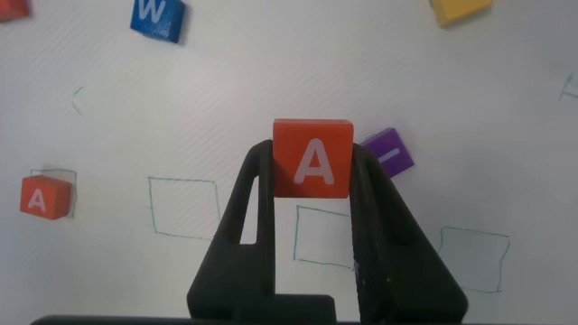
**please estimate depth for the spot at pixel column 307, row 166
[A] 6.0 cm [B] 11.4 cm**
[B] 11.4 cm

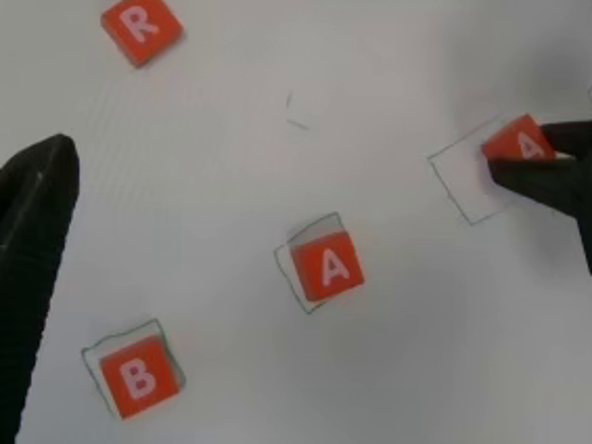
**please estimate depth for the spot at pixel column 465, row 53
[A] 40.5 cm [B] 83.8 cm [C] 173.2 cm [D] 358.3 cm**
[A] 40.5 cm

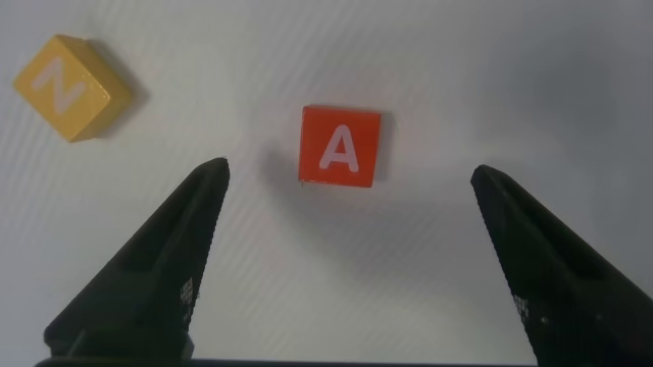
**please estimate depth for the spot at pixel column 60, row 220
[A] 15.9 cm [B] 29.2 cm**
[A] 15.9 cm

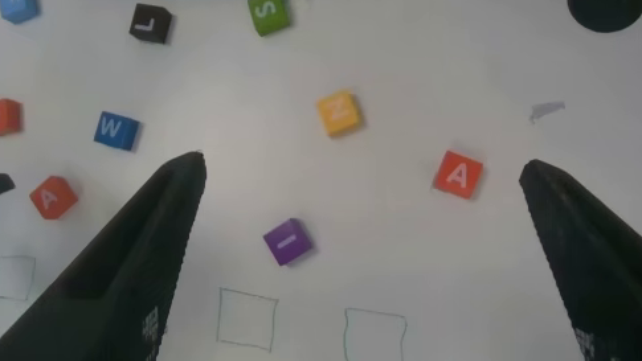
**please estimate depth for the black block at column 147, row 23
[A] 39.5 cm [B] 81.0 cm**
[A] 39.5 cm

